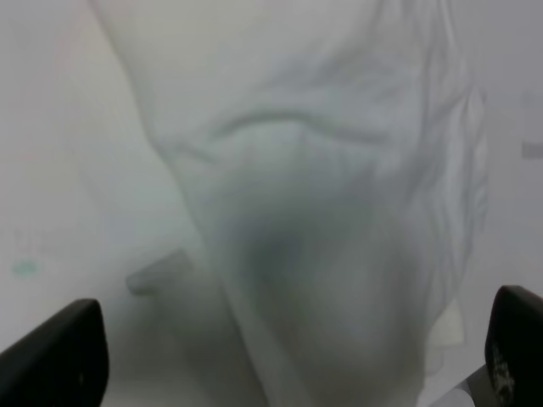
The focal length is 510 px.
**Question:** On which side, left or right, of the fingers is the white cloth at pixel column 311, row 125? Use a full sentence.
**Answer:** Relative to my fingers, the white cloth at pixel column 311, row 125 is on my right.

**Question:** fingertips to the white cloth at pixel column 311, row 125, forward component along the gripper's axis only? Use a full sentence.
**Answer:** The forward distance from the fingertips along the approach axis to the white cloth at pixel column 311, row 125 is 156 mm.

